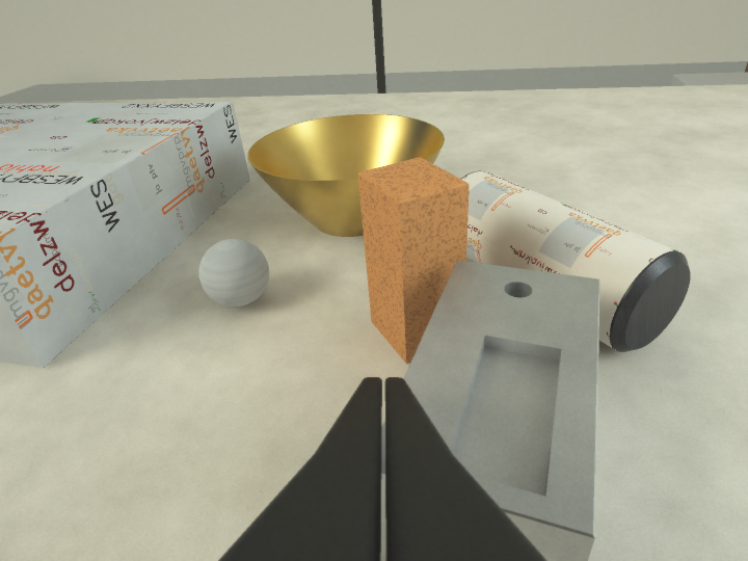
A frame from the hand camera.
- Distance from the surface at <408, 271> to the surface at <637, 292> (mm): 98 mm
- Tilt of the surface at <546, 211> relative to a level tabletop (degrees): 10°
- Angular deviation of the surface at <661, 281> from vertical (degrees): 1°
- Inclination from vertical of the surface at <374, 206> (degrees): 0°
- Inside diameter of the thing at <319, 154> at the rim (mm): 136 mm
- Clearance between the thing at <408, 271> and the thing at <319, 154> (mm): 55 mm
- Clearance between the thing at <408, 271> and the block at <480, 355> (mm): 5 mm
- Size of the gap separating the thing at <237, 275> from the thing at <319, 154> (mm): 44 mm
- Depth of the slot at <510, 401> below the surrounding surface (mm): 5 mm
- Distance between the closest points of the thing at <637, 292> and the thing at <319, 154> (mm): 24 mm
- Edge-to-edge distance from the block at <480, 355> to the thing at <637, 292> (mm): 13 mm
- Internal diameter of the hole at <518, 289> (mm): 11 mm
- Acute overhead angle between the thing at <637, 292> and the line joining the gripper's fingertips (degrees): 57°
